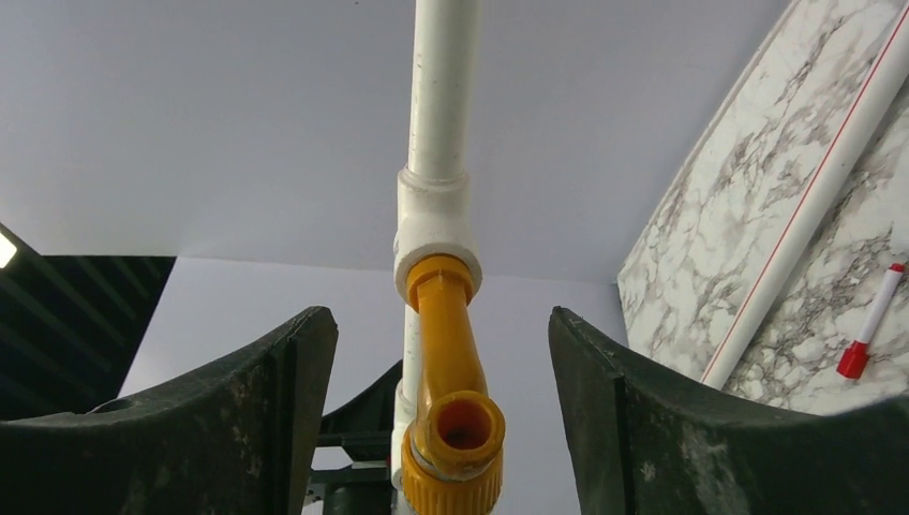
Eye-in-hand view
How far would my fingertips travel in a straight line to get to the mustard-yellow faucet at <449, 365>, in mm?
15

